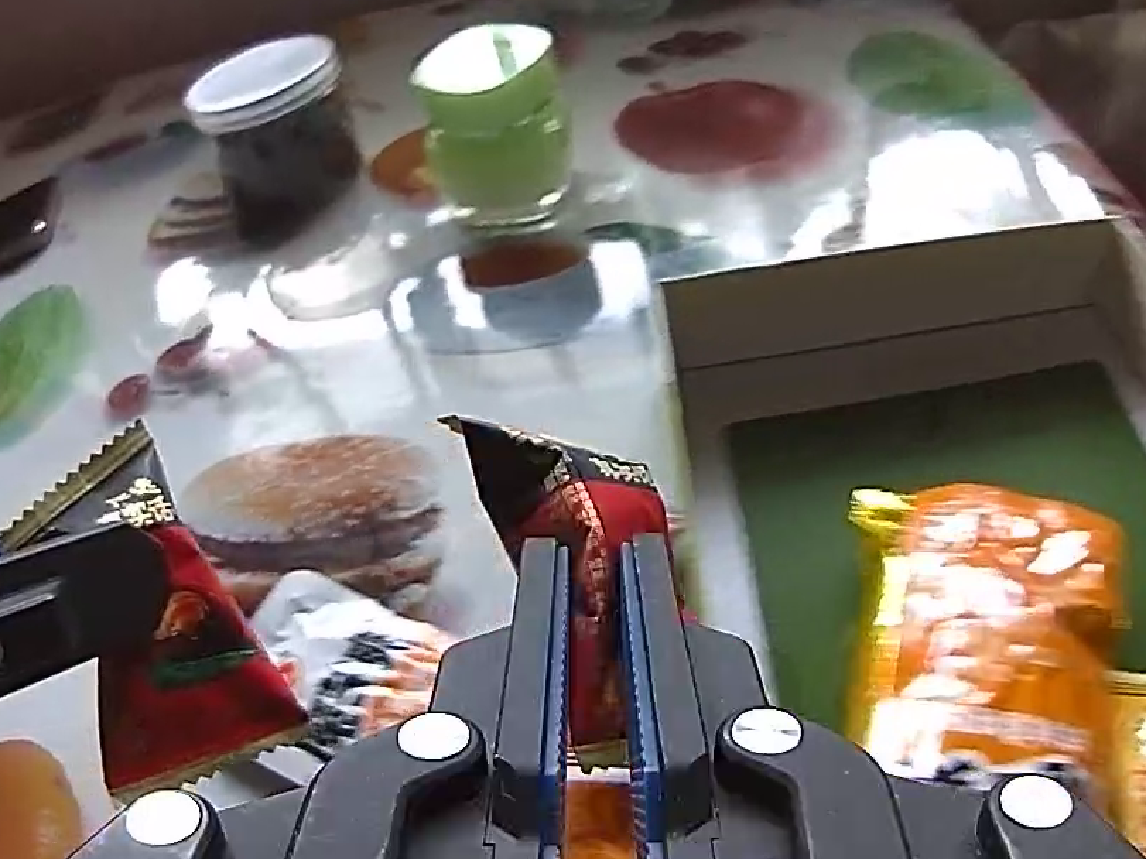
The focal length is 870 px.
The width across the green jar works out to 54mm.
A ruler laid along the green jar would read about 81mm.
